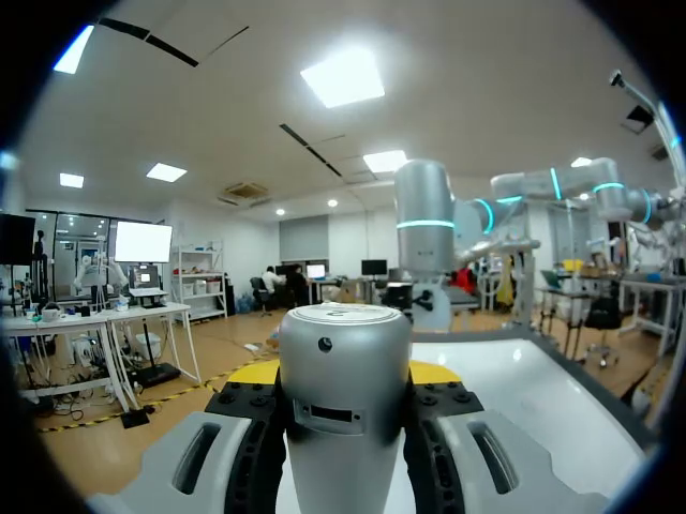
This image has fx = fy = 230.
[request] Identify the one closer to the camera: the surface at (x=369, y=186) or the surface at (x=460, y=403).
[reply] The surface at (x=460, y=403)
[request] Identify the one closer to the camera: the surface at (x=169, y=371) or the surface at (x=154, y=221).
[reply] The surface at (x=169, y=371)
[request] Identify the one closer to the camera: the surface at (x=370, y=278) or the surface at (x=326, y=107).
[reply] The surface at (x=326, y=107)
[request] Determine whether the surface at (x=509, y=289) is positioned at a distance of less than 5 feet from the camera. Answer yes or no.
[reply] No
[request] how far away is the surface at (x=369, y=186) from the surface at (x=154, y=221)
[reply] 15.9 feet
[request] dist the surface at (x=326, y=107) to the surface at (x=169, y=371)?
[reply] 10.1 feet
